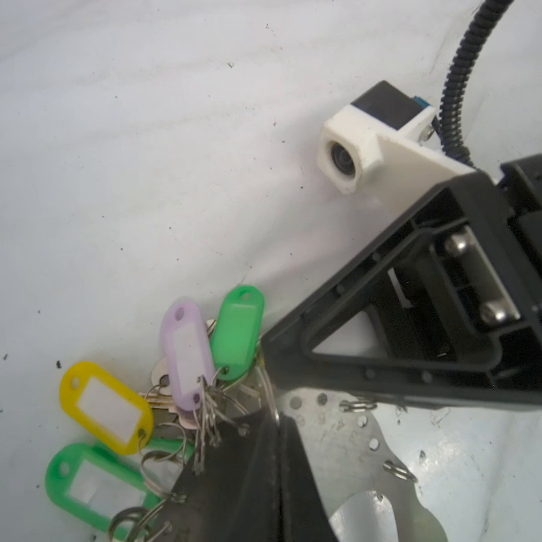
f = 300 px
A ruler laid along the lilac tag located at column 182, row 330 would read about 1.8 in.
From the green tag located at column 240, row 319 to the lilac tag located at column 182, row 330 it is 1.1 in.
Judging from the image, the yellow outer tag located at column 98, row 401 is about 1.7 in long.
The lilac tag located at column 182, row 330 has a width of 0.8 in.
